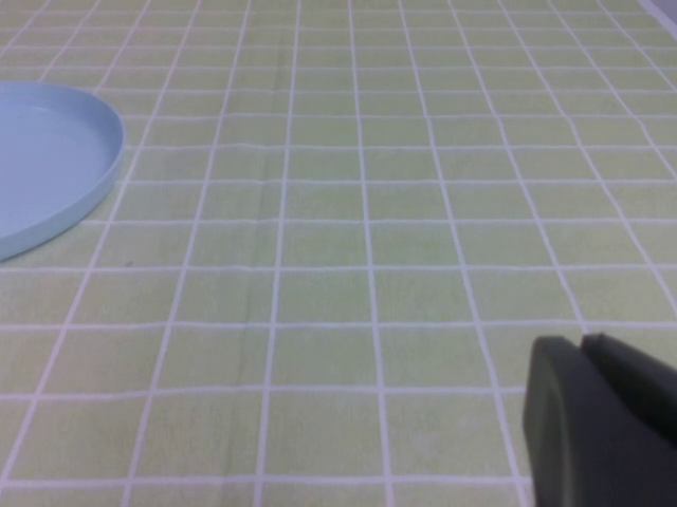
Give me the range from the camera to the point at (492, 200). 39 centimetres
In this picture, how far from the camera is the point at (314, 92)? 49 centimetres
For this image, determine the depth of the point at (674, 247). 35 centimetres
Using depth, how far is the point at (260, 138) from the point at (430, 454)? 26 centimetres
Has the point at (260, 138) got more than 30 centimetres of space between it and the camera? yes
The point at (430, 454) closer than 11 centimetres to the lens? no
